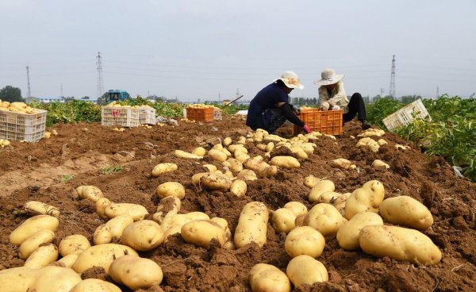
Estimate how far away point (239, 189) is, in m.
3.385
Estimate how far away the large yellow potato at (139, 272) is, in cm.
196.0
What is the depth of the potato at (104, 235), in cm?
262.1
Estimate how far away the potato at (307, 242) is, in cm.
219.9
